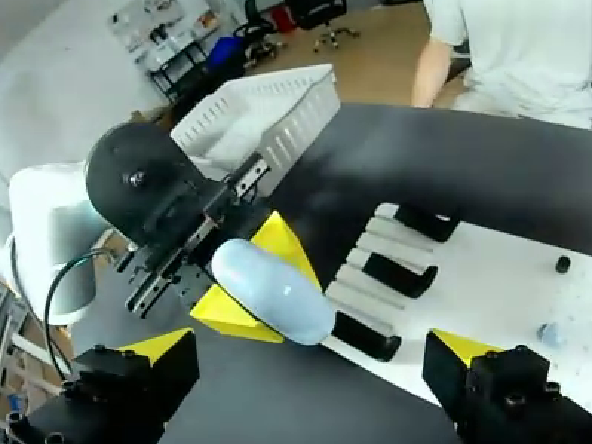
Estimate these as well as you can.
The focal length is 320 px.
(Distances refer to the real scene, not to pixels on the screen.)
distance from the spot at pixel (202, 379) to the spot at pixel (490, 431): 0.327 m
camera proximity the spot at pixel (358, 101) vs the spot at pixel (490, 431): the spot at pixel (490, 431)
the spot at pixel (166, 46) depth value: 3.313 m
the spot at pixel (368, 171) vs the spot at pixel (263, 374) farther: the spot at pixel (368, 171)
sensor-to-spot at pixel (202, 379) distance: 0.313 m
